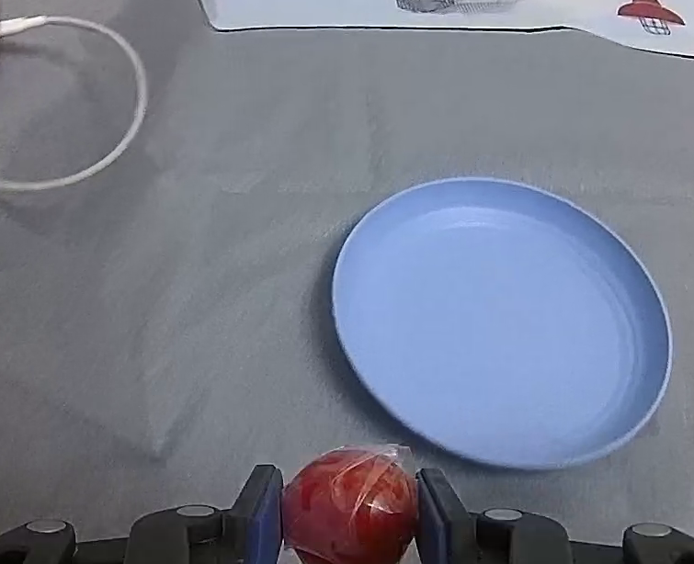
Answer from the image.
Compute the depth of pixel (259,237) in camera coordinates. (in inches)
16.3 in or so.
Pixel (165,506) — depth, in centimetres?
30.4 cm from the camera.
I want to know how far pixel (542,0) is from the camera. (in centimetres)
Somewhere near 61.8 cm.
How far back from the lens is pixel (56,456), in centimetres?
About 25.5 cm.
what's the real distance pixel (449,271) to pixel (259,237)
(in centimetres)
About 11.7 cm apart.
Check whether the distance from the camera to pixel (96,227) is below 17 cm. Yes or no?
No
